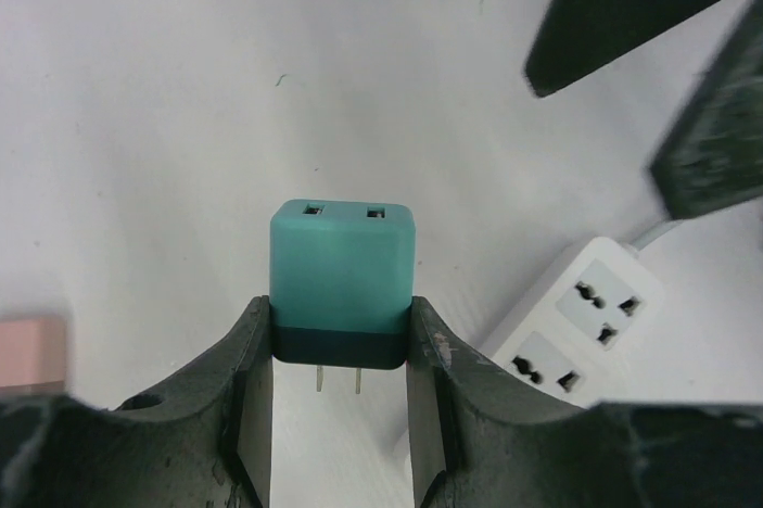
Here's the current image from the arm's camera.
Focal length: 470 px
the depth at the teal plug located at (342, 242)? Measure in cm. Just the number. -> 12.4
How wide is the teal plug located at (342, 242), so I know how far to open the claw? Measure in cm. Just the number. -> 3.9
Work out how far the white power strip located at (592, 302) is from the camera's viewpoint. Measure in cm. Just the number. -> 23.1
